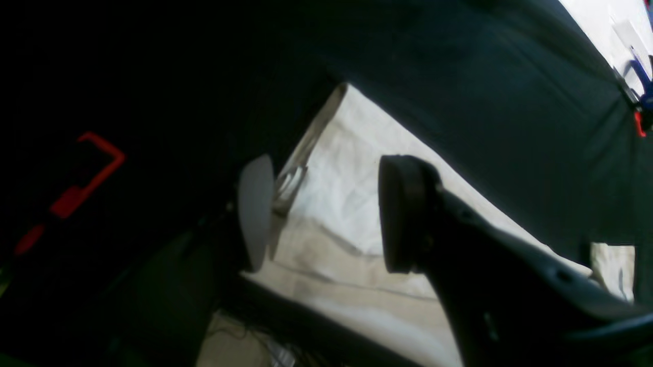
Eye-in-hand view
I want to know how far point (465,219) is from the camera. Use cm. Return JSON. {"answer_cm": 7.5}
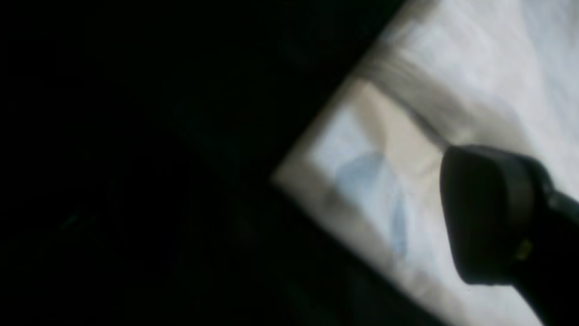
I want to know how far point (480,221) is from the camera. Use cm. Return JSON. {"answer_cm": 6.9}
